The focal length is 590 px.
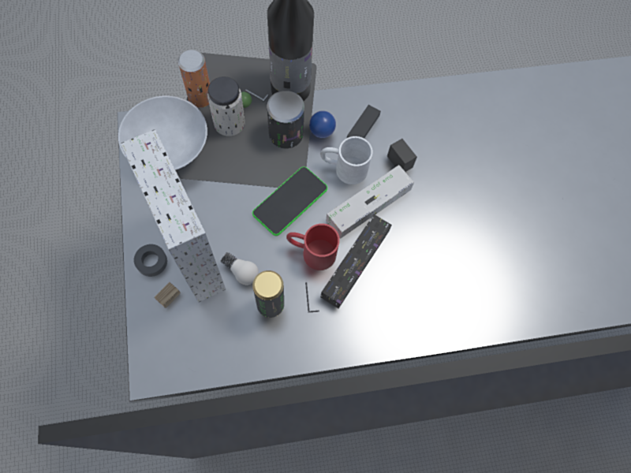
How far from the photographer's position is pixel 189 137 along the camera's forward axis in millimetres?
1249

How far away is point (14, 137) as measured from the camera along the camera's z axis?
208.8 centimetres

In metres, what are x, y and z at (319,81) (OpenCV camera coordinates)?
(0.016, -0.585, 2.224)

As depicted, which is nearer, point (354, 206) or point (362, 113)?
point (354, 206)

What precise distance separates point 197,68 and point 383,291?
57.1 cm

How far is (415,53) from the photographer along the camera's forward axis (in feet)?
7.51

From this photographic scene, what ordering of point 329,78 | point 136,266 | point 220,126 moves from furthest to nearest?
point 329,78 > point 220,126 > point 136,266

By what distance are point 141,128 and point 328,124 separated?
393mm

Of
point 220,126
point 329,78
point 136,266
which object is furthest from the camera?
point 329,78

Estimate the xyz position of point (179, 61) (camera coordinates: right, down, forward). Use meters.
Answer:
(-0.269, -0.345, 1.165)

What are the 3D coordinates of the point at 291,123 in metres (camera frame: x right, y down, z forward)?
(-0.047, -0.223, 1.162)

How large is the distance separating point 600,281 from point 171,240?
84.3cm

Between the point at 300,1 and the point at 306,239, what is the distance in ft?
1.41

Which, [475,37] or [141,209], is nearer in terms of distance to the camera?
[141,209]

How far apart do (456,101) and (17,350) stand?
58.34 inches

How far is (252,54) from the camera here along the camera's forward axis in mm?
2258

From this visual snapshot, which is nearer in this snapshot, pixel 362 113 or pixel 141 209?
pixel 141 209

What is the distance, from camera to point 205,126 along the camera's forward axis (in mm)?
1207

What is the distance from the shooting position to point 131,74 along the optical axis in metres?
2.20

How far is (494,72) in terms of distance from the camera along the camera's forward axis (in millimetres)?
1349

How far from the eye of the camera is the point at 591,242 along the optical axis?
120.3 cm

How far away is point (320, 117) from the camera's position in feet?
4.00

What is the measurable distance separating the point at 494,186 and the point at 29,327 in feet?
4.79
